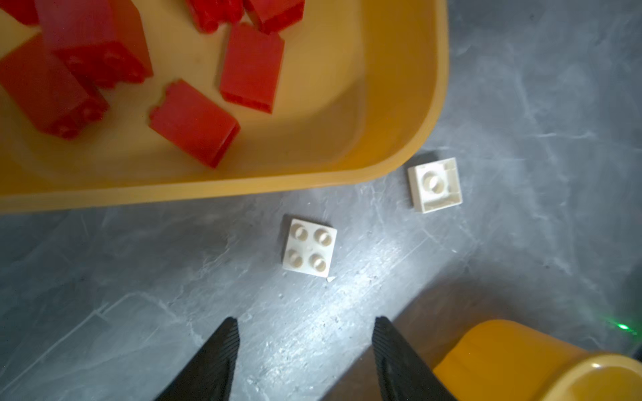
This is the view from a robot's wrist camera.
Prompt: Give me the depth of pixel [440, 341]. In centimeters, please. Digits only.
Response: 17.3

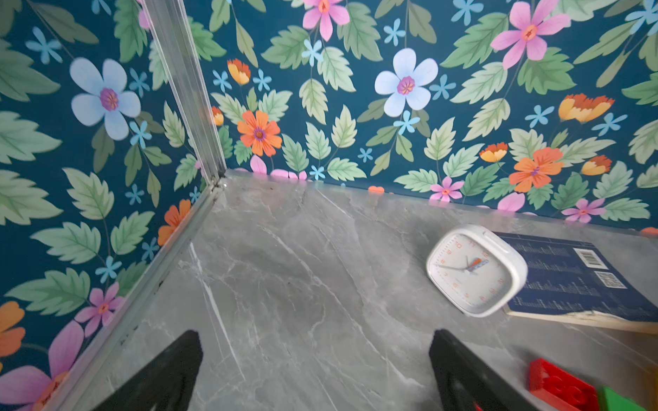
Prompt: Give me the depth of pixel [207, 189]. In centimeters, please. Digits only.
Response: 45.3

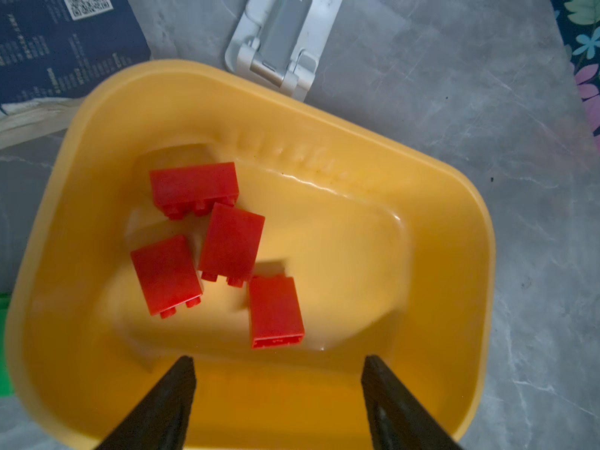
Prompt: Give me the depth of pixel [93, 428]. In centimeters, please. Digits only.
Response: 9.5

